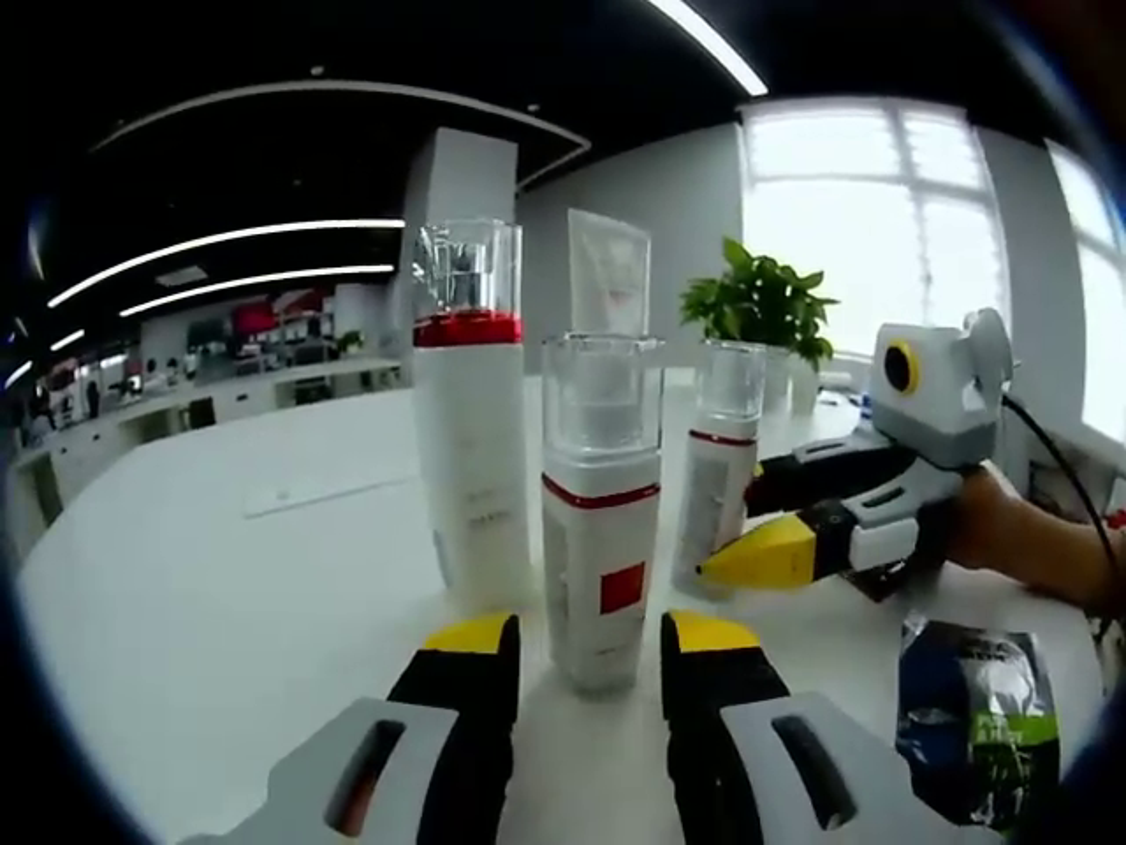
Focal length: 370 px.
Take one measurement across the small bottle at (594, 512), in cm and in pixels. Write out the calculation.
Physical span ≈ 3.1 cm
Edges: (542, 512), (656, 513)
Span in the image = √((656 − 542)² + (513 − 512)²) = 114 px
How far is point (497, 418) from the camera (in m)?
0.14
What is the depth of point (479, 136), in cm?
211.7
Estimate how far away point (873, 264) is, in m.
1.42
